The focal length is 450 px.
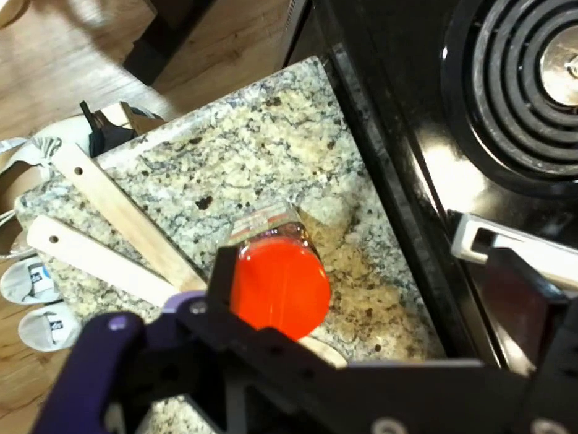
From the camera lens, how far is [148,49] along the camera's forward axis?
43.81 inches

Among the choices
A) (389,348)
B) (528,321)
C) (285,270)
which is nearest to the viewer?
(528,321)

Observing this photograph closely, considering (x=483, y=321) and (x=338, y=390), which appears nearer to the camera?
(x=338, y=390)

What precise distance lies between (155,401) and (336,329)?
29.5cm

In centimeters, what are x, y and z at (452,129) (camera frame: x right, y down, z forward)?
(11.5, -6.2, 32.3)

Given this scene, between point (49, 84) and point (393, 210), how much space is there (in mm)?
1130

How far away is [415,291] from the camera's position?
39.6 centimetres

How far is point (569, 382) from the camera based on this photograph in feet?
0.274

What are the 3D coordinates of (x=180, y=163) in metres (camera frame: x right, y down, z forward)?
(-0.089, -0.044, 0.370)

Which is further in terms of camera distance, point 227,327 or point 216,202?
point 216,202

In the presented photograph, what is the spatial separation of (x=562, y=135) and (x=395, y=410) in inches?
12.54

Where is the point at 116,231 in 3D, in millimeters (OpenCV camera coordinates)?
(-144, 12, 374)

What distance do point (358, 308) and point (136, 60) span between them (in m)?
0.971

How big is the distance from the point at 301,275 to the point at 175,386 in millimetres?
128

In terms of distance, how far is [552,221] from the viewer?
34.2cm

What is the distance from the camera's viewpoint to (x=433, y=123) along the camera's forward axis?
1.061 ft

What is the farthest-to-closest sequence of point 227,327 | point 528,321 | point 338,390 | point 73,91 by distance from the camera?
point 73,91 > point 528,321 > point 227,327 > point 338,390

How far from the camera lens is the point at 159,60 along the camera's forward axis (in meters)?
1.129

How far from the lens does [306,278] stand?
0.237 meters

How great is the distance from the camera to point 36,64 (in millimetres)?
1167

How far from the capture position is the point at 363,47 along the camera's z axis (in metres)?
0.309

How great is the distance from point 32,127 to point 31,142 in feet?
1.794

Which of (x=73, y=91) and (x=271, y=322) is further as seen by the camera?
(x=73, y=91)
